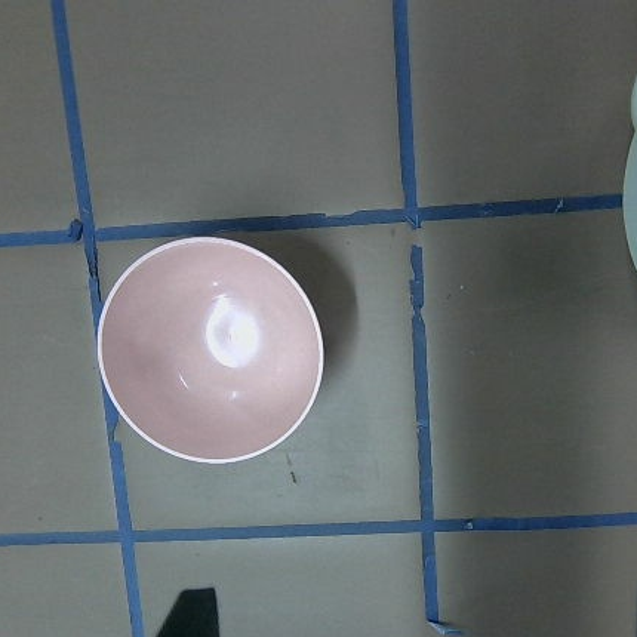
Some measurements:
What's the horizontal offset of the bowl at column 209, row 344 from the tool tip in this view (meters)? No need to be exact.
Close to 0.13 m to the left.
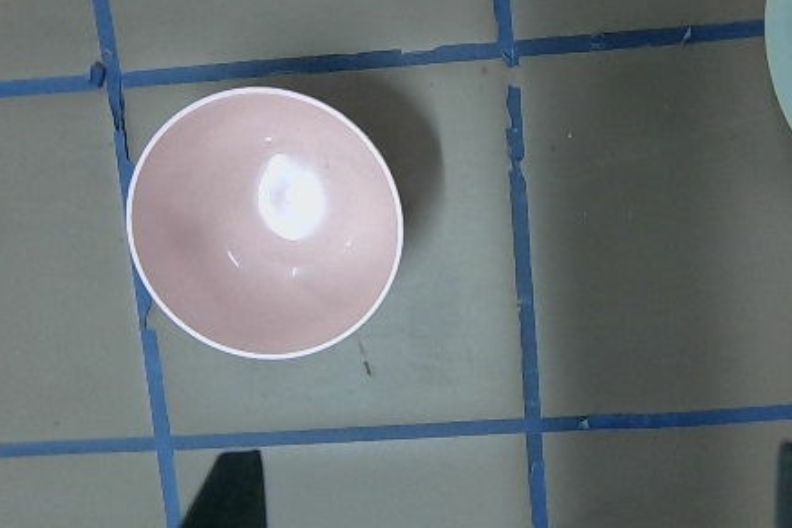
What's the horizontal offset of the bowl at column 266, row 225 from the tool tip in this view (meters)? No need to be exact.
Close to 0.12 m to the left.
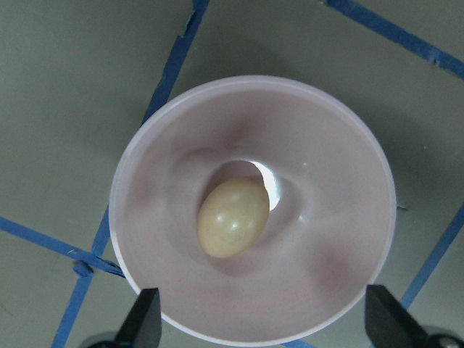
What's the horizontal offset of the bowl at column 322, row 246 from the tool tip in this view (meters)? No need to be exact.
Close to 0.05 m to the right.
